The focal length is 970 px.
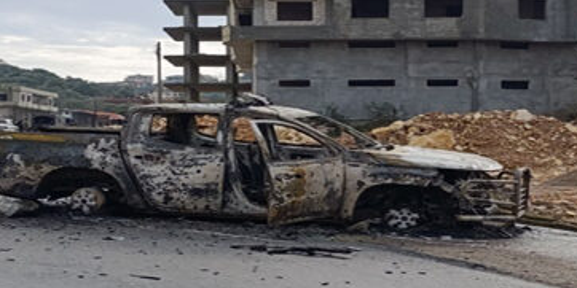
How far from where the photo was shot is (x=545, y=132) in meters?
31.0

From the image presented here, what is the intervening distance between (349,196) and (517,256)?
2.15 meters

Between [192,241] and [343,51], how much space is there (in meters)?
42.1

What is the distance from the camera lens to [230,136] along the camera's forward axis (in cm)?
1200

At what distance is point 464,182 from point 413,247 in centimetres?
127

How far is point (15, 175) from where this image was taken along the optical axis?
12524 millimetres

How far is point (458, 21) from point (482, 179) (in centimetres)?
4044

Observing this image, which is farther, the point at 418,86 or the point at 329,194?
the point at 418,86

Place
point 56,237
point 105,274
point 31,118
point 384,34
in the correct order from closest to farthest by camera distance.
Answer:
point 105,274, point 56,237, point 31,118, point 384,34

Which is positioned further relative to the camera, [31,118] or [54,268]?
[31,118]

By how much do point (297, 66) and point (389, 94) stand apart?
17.0 feet

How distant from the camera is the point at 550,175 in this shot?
25004mm

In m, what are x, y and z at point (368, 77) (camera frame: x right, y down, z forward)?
(4.30, -3.58, 52.29)

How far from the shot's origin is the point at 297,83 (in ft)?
172

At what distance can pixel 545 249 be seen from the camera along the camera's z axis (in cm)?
1102

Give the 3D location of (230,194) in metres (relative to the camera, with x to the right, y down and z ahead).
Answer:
(-0.72, 0.63, 11.92)

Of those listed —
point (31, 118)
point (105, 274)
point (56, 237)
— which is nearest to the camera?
point (105, 274)

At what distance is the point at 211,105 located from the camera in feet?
41.3

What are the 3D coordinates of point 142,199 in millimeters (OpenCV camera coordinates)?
(-1846, 706, 12224)

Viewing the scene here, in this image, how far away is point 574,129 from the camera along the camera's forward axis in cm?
3201

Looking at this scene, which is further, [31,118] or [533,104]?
[533,104]

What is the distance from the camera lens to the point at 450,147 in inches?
1154

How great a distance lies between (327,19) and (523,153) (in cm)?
2415
